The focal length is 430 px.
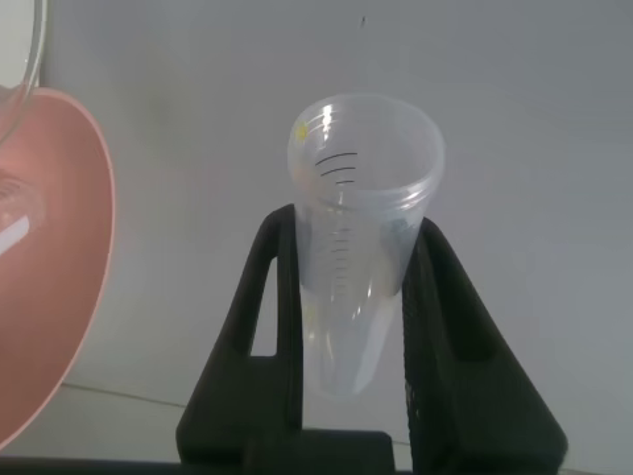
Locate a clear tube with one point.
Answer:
(360, 223)

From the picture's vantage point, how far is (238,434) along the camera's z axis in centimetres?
6.8

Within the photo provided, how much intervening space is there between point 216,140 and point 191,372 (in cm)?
19.3

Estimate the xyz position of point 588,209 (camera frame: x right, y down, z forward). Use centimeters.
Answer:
(19.3, -2.0, 30.3)

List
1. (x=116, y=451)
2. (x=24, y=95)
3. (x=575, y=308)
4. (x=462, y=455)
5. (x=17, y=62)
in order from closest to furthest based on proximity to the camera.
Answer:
(x=462, y=455)
(x=24, y=95)
(x=17, y=62)
(x=575, y=308)
(x=116, y=451)

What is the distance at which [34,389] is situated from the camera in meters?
0.204

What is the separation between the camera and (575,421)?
0.376 m

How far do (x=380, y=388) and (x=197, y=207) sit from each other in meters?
0.212

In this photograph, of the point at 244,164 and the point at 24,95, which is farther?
the point at 244,164

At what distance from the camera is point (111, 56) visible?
0.265 m

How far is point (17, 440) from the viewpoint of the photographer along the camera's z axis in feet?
1.235

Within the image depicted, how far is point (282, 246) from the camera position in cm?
11.2

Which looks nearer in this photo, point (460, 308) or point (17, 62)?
point (460, 308)

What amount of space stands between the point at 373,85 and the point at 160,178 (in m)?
0.156

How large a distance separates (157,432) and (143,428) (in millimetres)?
13

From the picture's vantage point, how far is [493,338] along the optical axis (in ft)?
0.275

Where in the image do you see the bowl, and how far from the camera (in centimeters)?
[37,330], 22.3 centimeters

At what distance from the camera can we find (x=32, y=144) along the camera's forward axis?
19.9cm

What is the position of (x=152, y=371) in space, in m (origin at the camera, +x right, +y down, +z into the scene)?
(-0.136, 0.111, 0.351)
